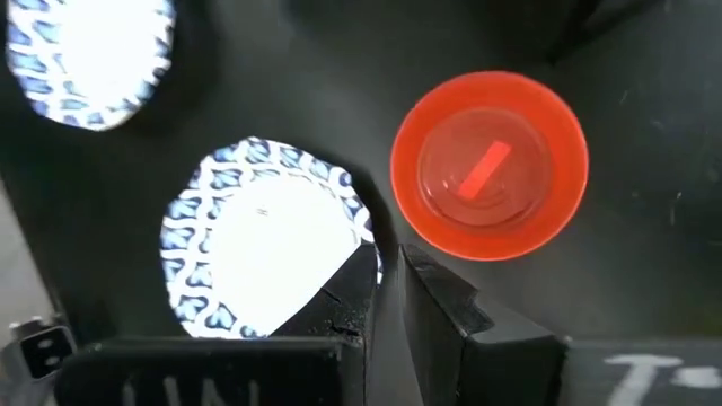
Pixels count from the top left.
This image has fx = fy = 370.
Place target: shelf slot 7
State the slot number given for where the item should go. Slot 7
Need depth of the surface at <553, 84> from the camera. 25.7 cm
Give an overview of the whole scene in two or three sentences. The view looks down at a dark surface with a red-orange bowl on the right and two white plates with blue patterned rims on the left, one of them cut off by the corner of the frame. A small red strip shows in the middle of the bowl. Black gripper fingers with white lettering beside them come in from the bottom edge.
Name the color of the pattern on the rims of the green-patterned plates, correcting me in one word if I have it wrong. Blue
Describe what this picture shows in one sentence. A gripper's black fingers reach over a dark surface holding a red bowl and two white plates with blue patterned rims.
